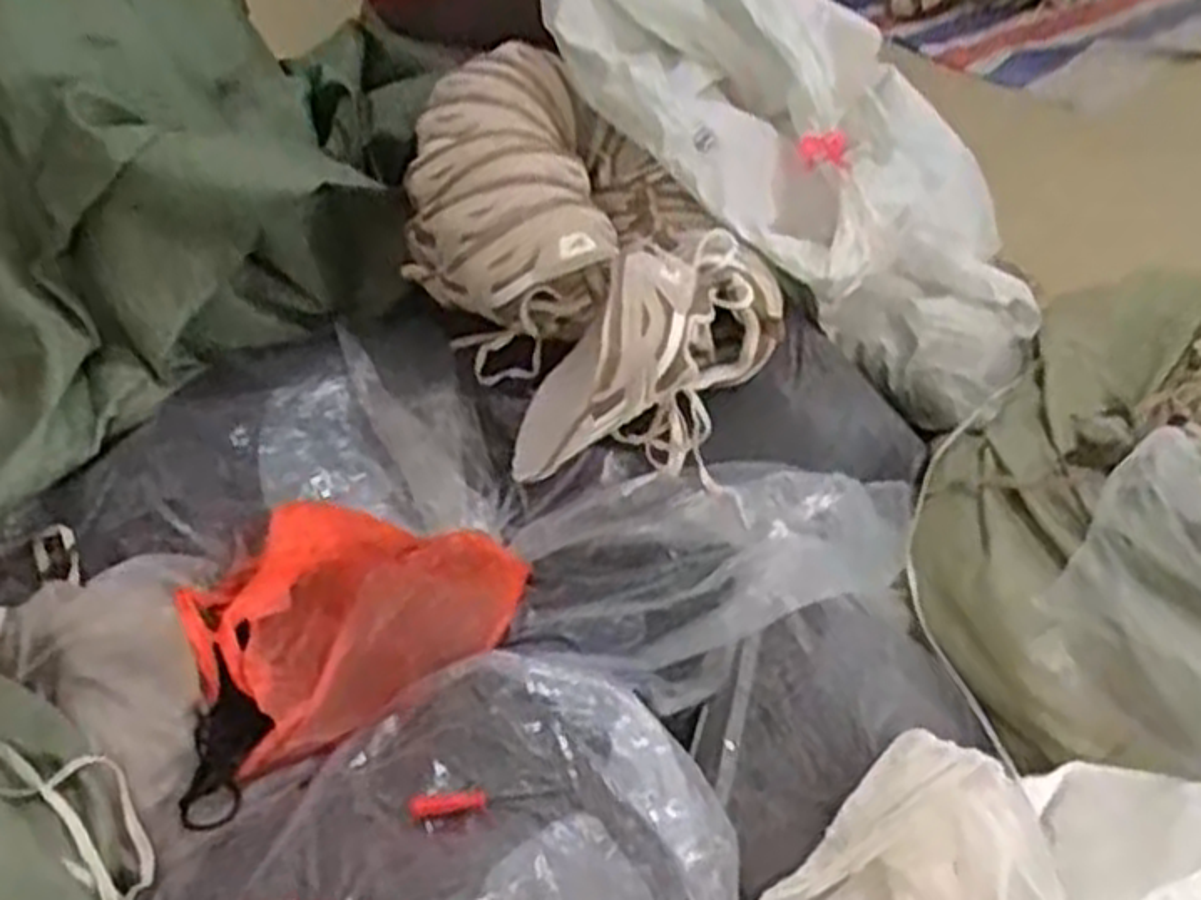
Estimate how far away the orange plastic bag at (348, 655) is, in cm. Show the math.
Opposite edges: (205, 700), (486, 533)
Physical span: about 25.6 cm
Span in pixels = sqrt((486 - 205)^2 + (700 - 533)^2) = 327 px
Focal length: about 1180 px
Distance from the camera = focal length * physical span / span in pixels = 1180 * 25.6 / 327 = 92.4 cm
